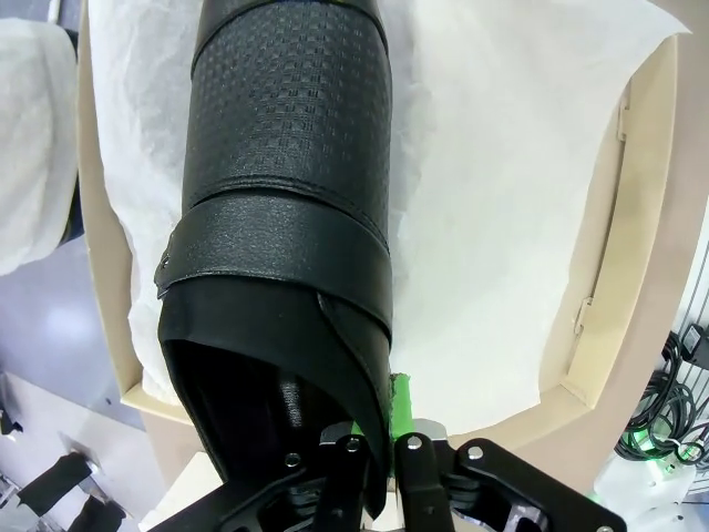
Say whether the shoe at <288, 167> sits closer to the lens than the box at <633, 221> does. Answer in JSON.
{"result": true}
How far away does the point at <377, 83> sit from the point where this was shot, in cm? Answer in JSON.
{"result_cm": 11.4}
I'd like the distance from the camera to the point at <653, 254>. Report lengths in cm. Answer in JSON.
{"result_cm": 29.3}
